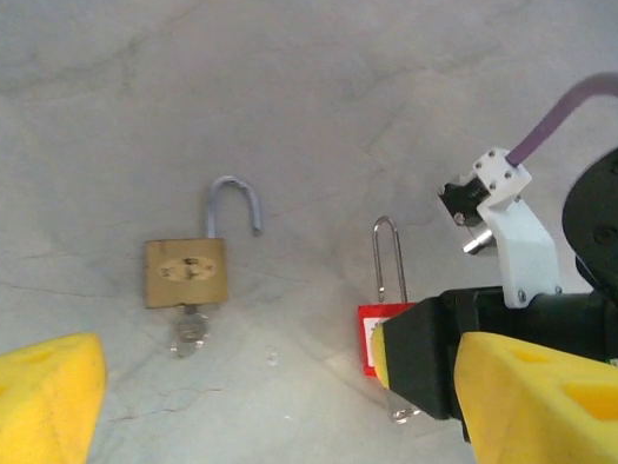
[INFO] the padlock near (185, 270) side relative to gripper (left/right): left
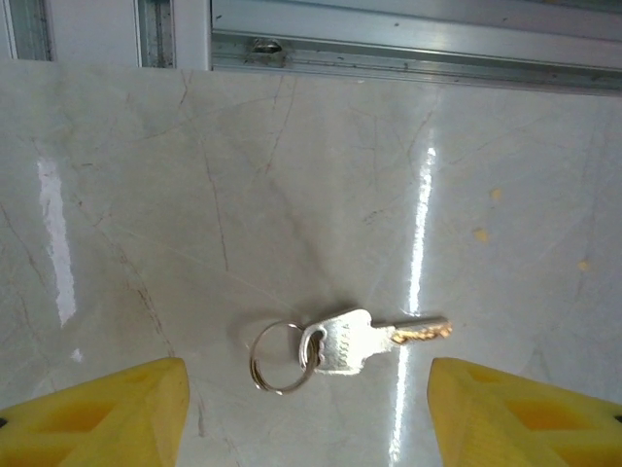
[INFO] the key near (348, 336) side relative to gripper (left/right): right
